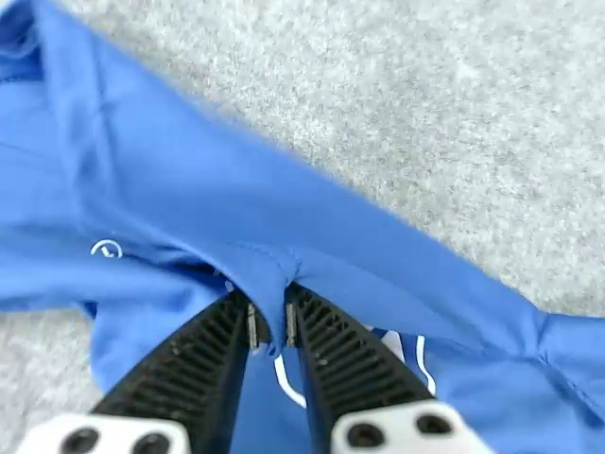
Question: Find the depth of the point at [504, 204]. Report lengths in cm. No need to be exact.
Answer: It's 25 centimetres away.

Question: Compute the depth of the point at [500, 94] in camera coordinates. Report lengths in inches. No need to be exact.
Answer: It's about 10 inches away.

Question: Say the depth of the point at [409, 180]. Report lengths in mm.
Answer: 237 millimetres or so.

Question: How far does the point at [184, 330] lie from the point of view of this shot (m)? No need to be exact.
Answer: 0.10 metres from the camera.

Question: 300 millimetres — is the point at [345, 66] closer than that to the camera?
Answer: Yep

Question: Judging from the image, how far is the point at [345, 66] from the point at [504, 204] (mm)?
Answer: About 123 millimetres apart.

